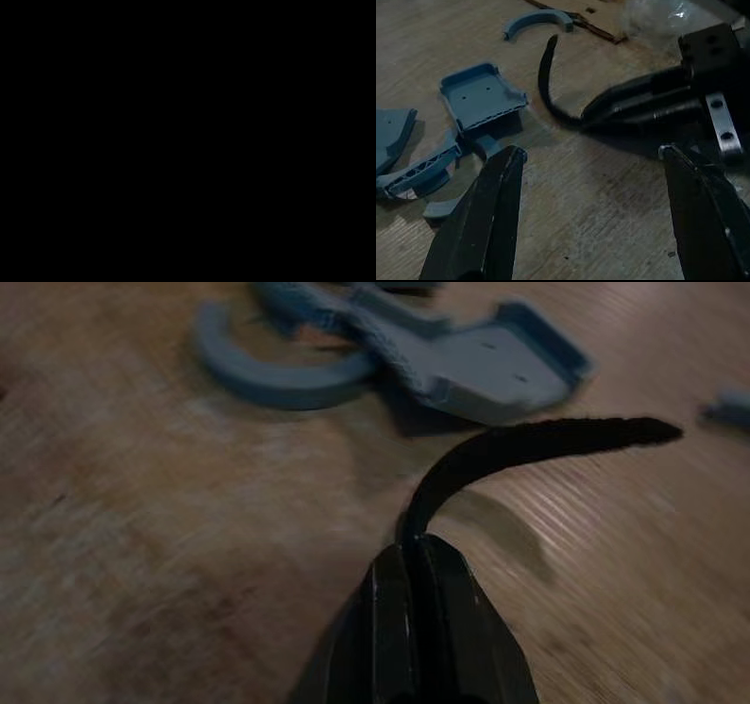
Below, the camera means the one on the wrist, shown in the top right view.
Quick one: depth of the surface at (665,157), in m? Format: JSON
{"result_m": 0.112}

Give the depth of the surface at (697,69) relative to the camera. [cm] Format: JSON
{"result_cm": 20.5}

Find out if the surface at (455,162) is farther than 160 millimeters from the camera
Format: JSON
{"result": true}

